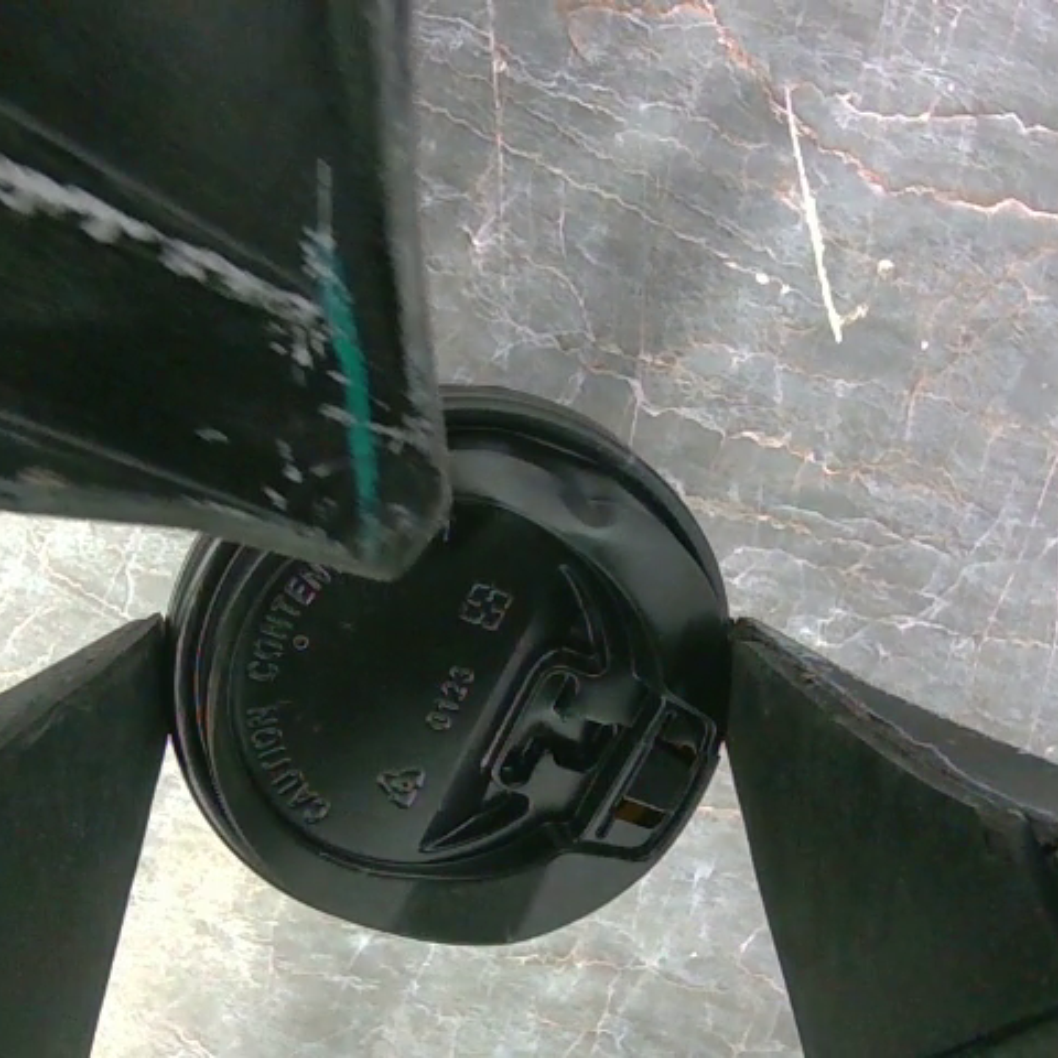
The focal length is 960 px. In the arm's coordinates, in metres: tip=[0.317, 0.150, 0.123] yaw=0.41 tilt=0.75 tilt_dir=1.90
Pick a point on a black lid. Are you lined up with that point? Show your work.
Black lid: pixel (452, 721)
Spot straight below the gripper: (441, 639)
Offset right in the image ≈ 0.000 m
Offset up in the image ≈ -0.009 m
Image right, in the arm's axes = (cos(yaw), sin(yaw)) = (cos(0.41), sin(0.41)) = (0.917, 0.399)
Image up, in the arm's axes = (-sin(yaw), cos(yaw)) = (-0.399, 0.917)
Move = offset right × image right + offset up × image up = 0.000 × (0.917, 0.399) + (-0.009) × (-0.399, 0.917) = (0.004, -0.008) m
Goal = tip + move = (0.317, 0.150) + (0.004, -0.008) = (0.321, 0.142) m
Distance to move = √(0.004² + (-0.008)²) = 0.009 m
Lined up (within 0.02 m)? 0.009 < 0.02, so yes
